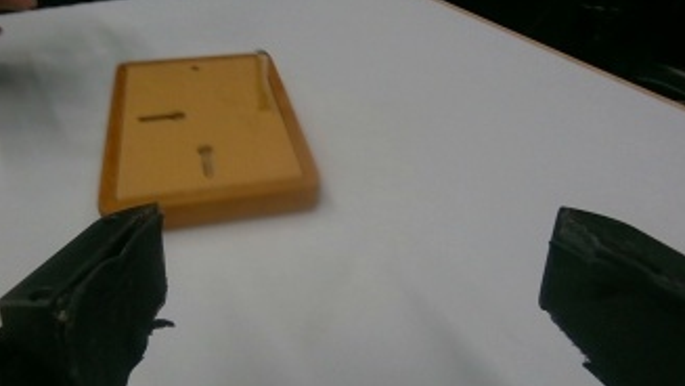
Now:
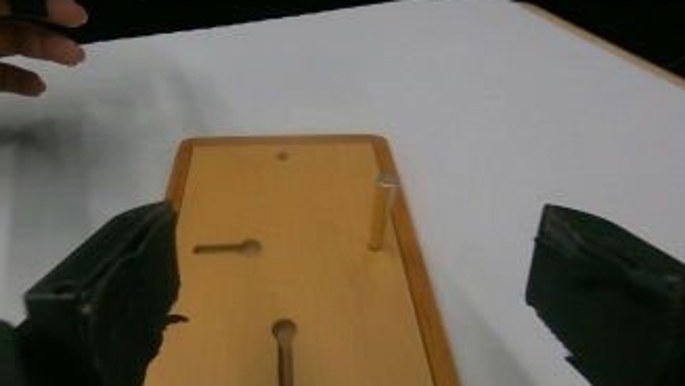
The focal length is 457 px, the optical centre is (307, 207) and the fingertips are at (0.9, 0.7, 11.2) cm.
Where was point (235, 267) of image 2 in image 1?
[169, 126]
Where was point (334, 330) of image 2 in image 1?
[237, 148]
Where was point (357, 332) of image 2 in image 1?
[252, 148]
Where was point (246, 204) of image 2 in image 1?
[172, 94]
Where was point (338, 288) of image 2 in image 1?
[239, 130]
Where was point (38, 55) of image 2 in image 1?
out of view
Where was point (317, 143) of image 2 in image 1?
[219, 59]
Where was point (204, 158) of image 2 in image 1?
[136, 71]
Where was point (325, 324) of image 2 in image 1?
[232, 146]
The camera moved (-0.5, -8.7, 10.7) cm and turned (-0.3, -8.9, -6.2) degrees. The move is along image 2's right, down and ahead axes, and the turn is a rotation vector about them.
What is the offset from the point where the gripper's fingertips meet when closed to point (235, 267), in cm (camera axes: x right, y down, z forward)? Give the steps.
Same point in image 1: (169, 126)
Lens distortion: small
With the camera's turn undone = (169, 126) rotated by (0.3, 8.9, 6.2) degrees = (253, 116)
Parallax in y = 116 - 267 = -151 px
Pixels from centre = 116 - 207 = -91 px
Depth = (focal length * move down - pixels from centre * move ahead) / parallax = (457 * (-8.7) - (-91) * 10.7) / (-151) = (-3975.9 - (-973.7)) / (-151) = -3002.2 / (-151) = 19.9 cm
Right of the camera = (x - centre x) * depth / focal length = (235 - 307) * 19.9 / 457 = -3.1 cm
Down from the camera = (y - centre y) * depth / focal length = (267 - 207) * 19.9 / 457 = 2.6 cm
Offset = (right, down, depth) - fingertips = (-3.1, 2.6, 19.9) - (0.9, 0.7, 11.2) = (-4.0, 1.9, 8.7) cm
Between the fingers? no
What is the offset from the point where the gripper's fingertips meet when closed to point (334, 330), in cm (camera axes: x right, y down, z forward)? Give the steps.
Same point in image 1: (237, 148)
Lens distortion: small
With the camera's turn undone = (237, 148) rotated by (0.3, 8.9, 6.2) degrees = (315, 143)
Parallax in y = 143 - 330 = -187 px
Pixels from centre = 143 - 207 = -64 px
Depth = (focal length * move down - pixels from centre * move ahead) / parallax = (457 * (-8.7) - (-64) * 10.7) / (-187) = (-3975.9 - (-684.8)) / (-187) = -3291.1 / (-187) = 17.6 cm
Right of the camera = (x - centre x) * depth / focal length = (334 - 307) * 17.6 / 457 = 1.0 cm
Down from the camera = (y - centre y) * depth / focal length = (330 - 207) * 17.6 / 457 = 4.7 cm
Offset = (right, down, depth) - fingertips = (1.0, 4.7, 17.6) - (0.9, 0.7, 11.2) = (0.1, 4.0, 6.4) cm
Between the fingers? no
